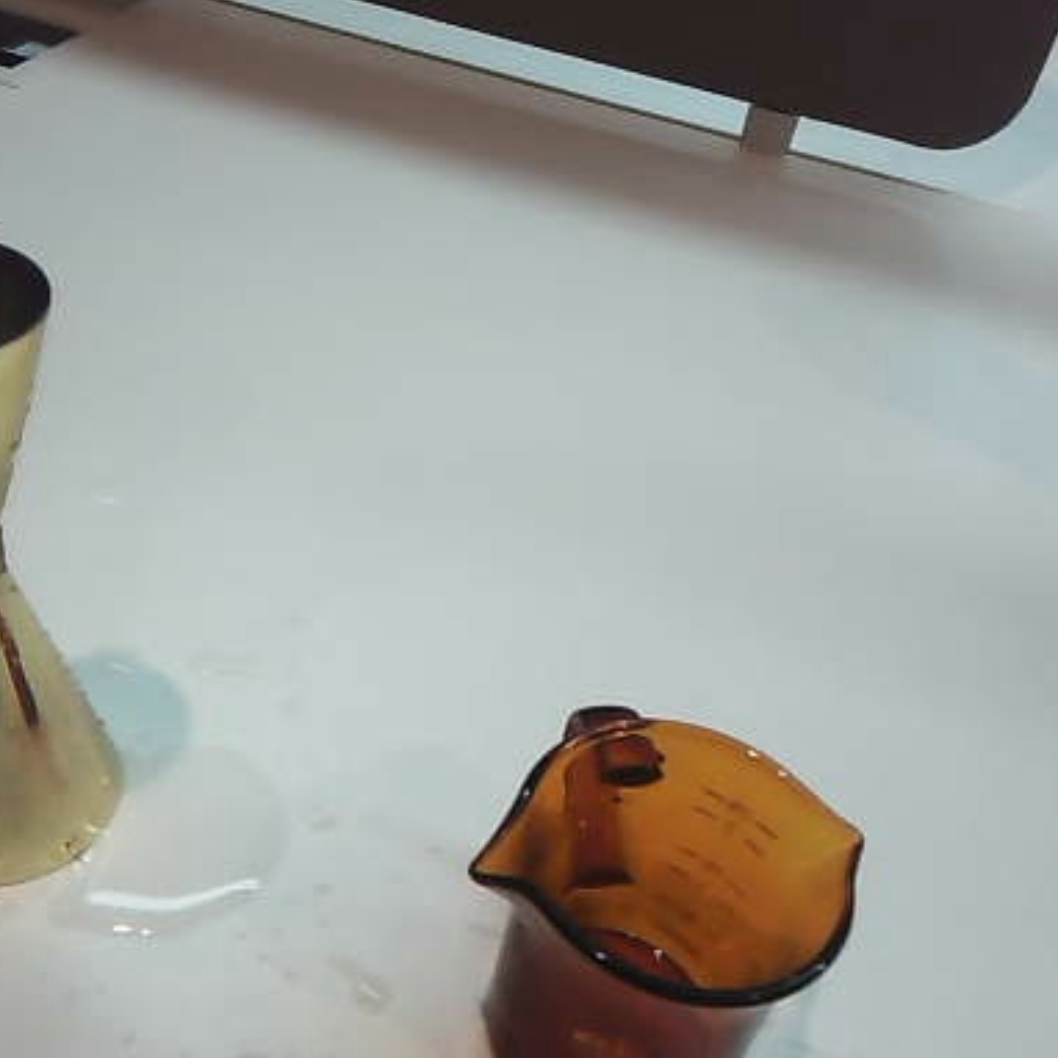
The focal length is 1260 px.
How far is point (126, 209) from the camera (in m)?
0.48
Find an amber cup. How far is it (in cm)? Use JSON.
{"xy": [674, 879], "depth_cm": 25.4}
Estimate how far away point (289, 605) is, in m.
0.34
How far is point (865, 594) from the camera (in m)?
0.37
